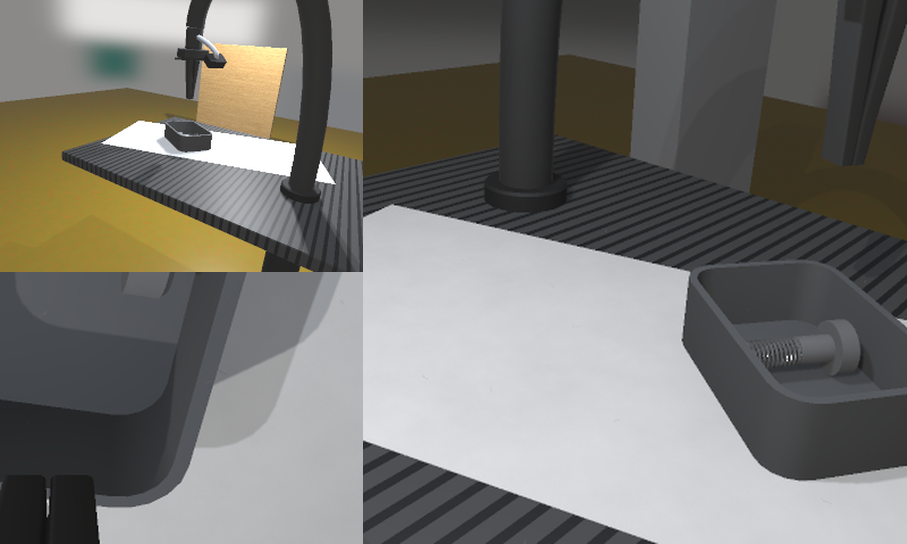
Estimate depth: the spot at pixel <148, 382>. Report lengths in inches.
~13.1 inches

Kindly provide the distance between the spot at pixel <153, 505> and the bin at <40, 323>. Report lengths in inches.
~4.4 inches

From the viewpoint of this shot, is the bin at <40, 323> under 8 inches away? Yes or no?
No

